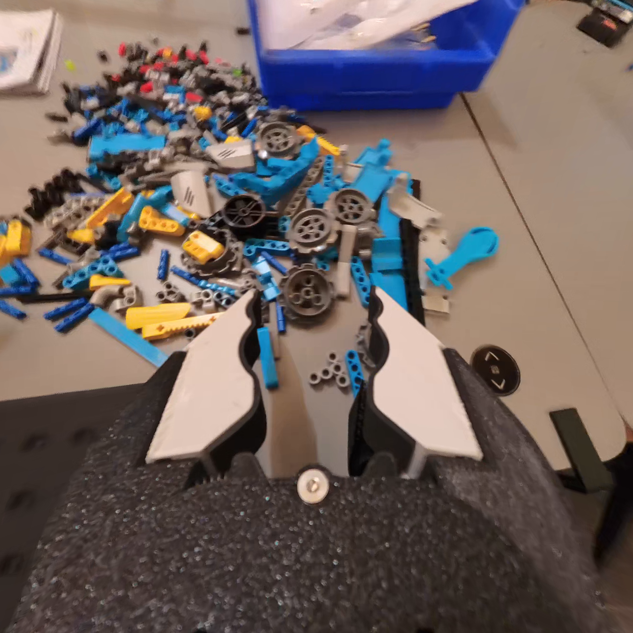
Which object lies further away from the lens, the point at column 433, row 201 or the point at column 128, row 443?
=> point at column 433, row 201
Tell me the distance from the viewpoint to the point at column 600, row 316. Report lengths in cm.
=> 20.6
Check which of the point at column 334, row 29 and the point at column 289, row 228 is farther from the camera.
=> point at column 334, row 29
